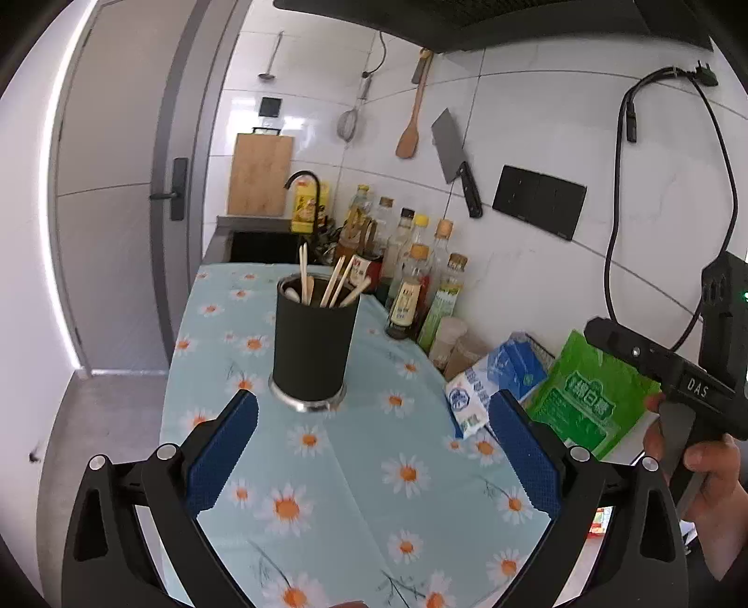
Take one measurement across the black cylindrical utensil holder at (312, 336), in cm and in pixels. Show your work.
Physical span: about 18.0 cm
Edge pixels: (300, 401), (321, 276)
Span in the image = sqrt((321 - 300)^2 + (401 - 276)^2) = 127 px
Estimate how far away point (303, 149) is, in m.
1.091
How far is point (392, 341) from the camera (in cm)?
59.8
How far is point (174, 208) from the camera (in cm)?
98.2
